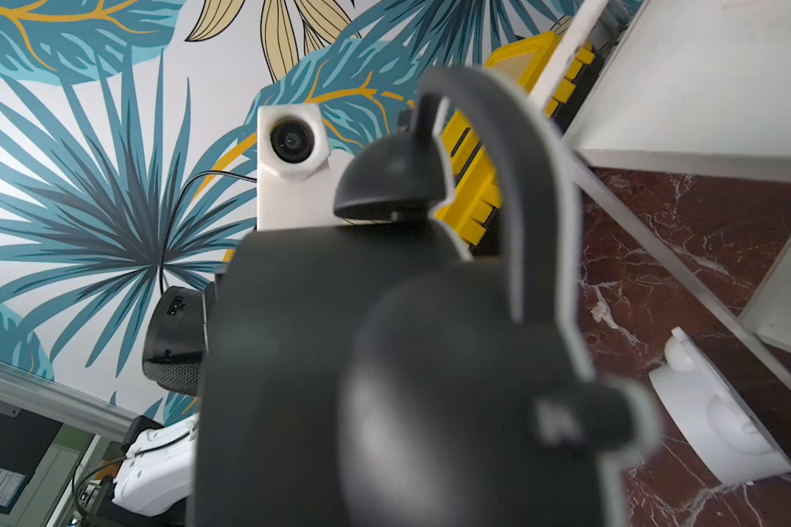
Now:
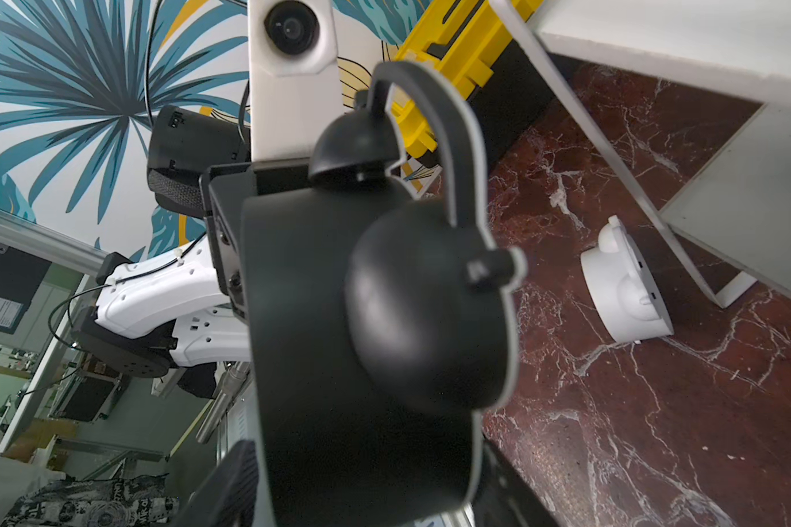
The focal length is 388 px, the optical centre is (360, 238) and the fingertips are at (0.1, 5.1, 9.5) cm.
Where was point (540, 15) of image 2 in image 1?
[575, 131]
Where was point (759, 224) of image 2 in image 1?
out of view
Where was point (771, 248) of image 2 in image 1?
out of view
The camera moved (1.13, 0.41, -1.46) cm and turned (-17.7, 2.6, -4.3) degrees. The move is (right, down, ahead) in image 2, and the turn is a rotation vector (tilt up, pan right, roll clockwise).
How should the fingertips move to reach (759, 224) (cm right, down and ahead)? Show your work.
Match in image 1: out of view, so can't triangulate
Estimated depth ≈ 21.5 cm
Right of the camera = (x - centre x) × depth / focal length = (759 - 360) × 21.5 / 388 = 22.1 cm
Down from the camera = (y - centre y) × depth / focal length = (224 - 238) × 21.5 / 388 = -0.8 cm
From the fingertips = (right, down, depth) - fingertips = (22.1, -0.8, 21.5) - (0.1, 5.1, 9.5) = (22.0, -5.9, 12.0) cm
Between the fingers? no
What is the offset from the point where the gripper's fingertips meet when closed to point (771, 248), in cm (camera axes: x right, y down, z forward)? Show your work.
Match in image 1: out of view, so can't triangulate
Estimated depth ≈ 20.8 cm
Right of the camera = (x - centre x) × depth / focal length = (771 - 360) × 20.8 / 388 = 22.0 cm
Down from the camera = (y - centre y) × depth / focal length = (248 - 238) × 20.8 / 388 = 0.5 cm
From the fingertips = (right, down, depth) - fingertips = (22.0, 0.5, 20.8) - (0.1, 5.1, 9.5) = (21.9, -4.6, 11.3) cm
Between the fingers? no
